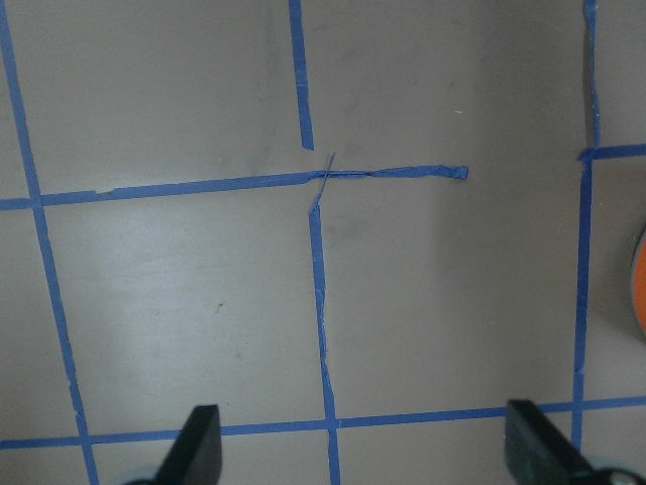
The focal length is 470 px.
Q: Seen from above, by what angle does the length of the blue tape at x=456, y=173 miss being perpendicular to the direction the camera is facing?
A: ~4°.
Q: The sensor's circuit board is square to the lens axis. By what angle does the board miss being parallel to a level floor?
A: ~13°.
